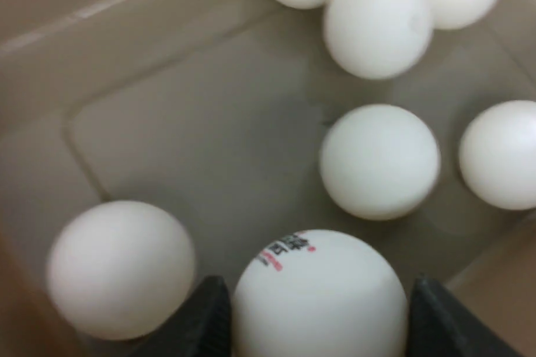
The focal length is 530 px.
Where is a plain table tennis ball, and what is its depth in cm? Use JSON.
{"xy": [378, 11], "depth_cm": 18.3}
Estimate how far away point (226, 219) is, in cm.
18.0
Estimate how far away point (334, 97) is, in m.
0.205
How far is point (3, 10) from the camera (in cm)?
17.6
